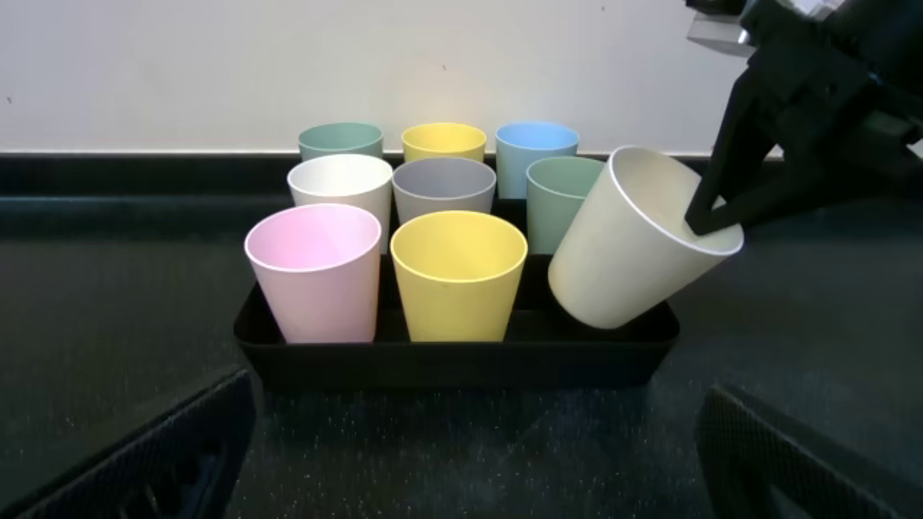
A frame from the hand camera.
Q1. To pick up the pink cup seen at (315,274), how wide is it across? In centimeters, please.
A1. Around 6.5cm

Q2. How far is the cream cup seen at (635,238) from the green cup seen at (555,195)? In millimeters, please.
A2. Around 107mm

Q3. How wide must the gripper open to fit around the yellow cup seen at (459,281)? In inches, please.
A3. Around 2.7in

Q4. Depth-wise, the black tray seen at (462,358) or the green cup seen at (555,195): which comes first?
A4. The black tray

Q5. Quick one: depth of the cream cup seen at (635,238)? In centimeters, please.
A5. Around 21.7cm

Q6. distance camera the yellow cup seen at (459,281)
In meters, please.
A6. Around 0.235m

